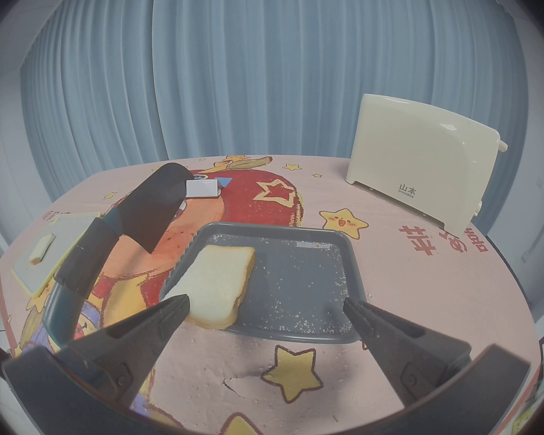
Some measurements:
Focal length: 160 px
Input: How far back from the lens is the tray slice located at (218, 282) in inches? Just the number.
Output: 4.4
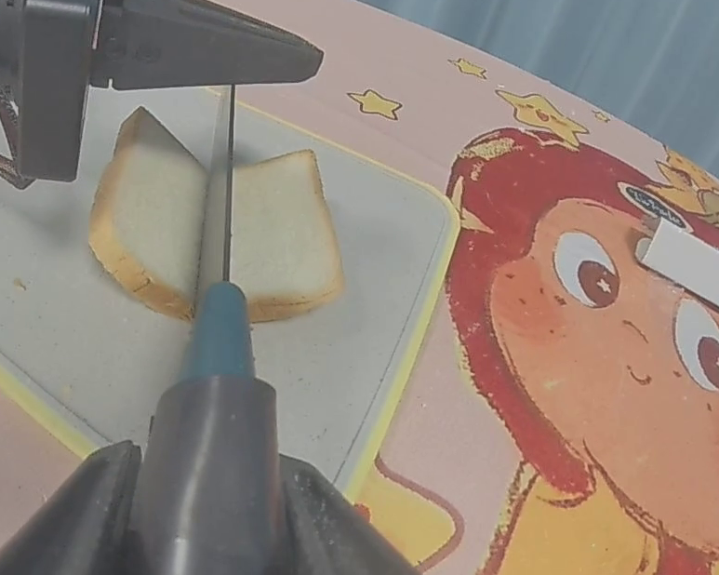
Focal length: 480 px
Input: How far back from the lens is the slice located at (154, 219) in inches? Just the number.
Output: 6.0
